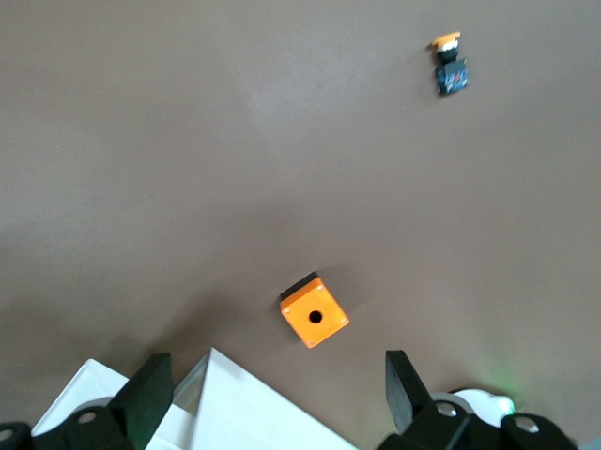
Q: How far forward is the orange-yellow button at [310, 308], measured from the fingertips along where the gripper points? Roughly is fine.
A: 0.36 metres.
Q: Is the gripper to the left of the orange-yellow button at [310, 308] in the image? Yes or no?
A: Yes.
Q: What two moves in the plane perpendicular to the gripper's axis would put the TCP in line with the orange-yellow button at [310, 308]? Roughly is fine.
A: Right: 0.03 metres / down: 0.10 metres.
